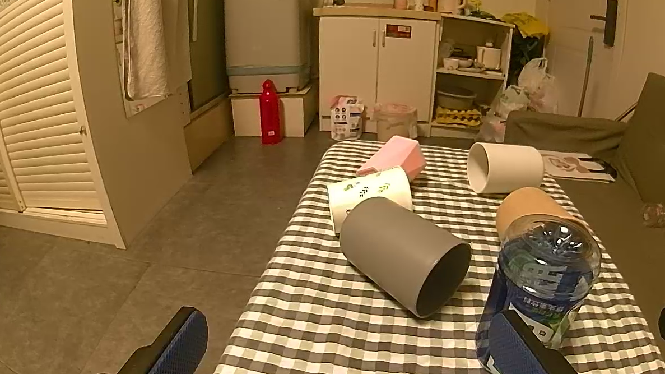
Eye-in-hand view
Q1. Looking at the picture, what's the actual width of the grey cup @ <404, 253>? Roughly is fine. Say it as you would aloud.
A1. six centimetres

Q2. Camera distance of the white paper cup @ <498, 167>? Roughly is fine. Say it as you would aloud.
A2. forty-two centimetres

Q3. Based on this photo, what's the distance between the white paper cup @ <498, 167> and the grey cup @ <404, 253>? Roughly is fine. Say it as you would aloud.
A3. twenty-five centimetres

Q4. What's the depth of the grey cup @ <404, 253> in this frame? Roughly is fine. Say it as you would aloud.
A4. twenty-five centimetres

